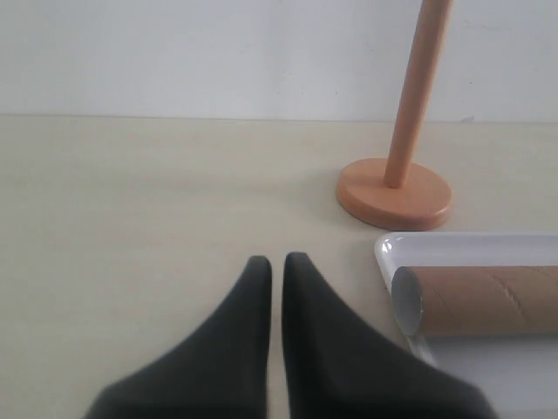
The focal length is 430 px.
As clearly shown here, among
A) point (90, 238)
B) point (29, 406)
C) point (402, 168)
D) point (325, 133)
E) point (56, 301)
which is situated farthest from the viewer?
point (325, 133)

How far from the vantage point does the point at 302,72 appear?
25.37 inches

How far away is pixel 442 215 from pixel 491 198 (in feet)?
0.318

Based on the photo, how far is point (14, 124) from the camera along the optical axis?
63.6 centimetres

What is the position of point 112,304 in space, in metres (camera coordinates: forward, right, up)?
(0.350, -0.134, -0.092)

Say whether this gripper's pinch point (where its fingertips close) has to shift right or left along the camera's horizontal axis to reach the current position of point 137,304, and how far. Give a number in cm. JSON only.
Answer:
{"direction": "left", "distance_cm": 11.5}

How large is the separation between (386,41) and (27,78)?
0.524m

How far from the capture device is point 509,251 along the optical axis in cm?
42.7

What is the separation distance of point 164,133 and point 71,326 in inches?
14.04

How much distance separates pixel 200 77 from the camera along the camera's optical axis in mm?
641

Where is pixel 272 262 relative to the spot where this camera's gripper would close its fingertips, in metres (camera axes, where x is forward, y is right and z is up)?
(0.281, -0.006, -0.035)

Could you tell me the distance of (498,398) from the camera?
291 millimetres

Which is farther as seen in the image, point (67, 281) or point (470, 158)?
point (470, 158)

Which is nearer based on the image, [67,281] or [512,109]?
[67,281]

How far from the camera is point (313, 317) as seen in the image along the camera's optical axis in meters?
0.082

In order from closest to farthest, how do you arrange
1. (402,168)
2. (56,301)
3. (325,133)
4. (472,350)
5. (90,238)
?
(472,350) < (56,301) < (90,238) < (402,168) < (325,133)

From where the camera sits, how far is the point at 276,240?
0.428 metres

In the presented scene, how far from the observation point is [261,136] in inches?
25.05

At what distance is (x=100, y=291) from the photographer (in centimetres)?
36.1

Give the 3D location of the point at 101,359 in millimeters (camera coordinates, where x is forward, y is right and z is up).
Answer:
(307, -124, -119)

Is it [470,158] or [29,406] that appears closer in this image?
[29,406]

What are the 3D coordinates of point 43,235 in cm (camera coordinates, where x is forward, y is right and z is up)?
(42.1, -22.7, -4.4)

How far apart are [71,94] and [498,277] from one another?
60.9cm

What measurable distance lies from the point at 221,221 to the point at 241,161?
0.137 m

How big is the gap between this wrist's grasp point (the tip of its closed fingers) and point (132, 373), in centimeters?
22.6

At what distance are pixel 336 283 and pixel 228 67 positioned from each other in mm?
386

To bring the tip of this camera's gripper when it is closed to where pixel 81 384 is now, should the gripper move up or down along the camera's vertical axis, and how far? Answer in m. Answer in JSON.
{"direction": "down", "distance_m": 0.098}
